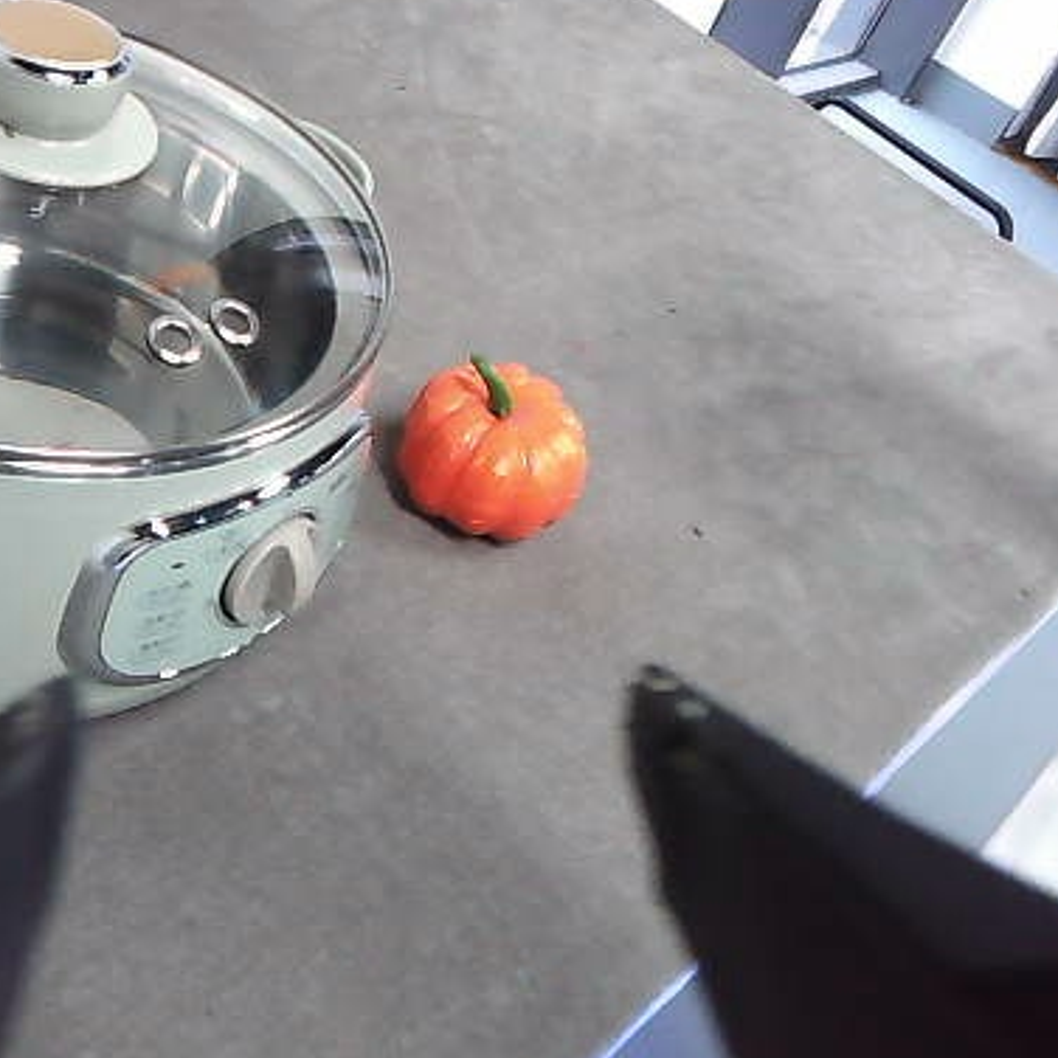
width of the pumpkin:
7.8 cm.
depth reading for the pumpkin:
52.5 cm.
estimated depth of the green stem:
53.7 cm.
